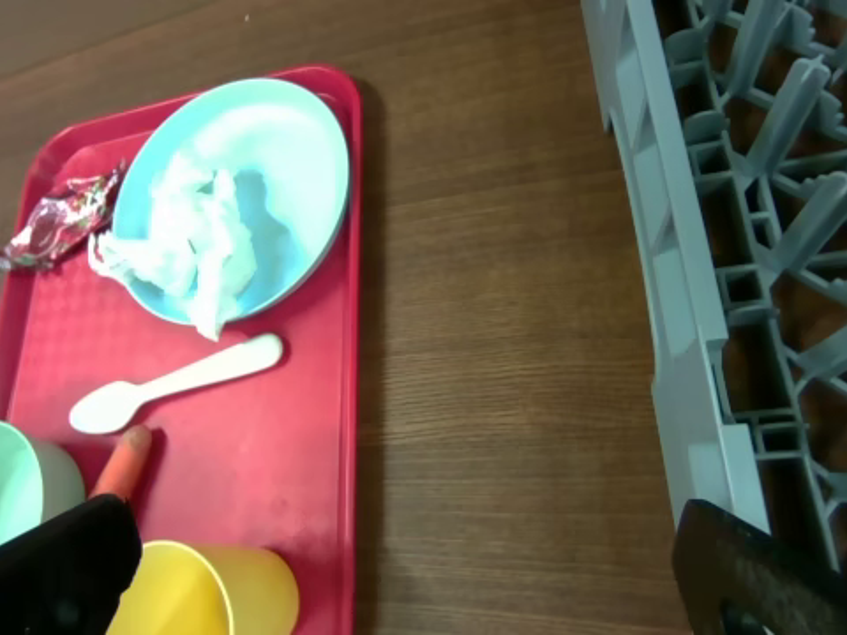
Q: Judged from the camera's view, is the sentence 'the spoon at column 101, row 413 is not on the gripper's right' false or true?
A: true
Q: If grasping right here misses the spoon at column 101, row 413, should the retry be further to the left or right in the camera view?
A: left
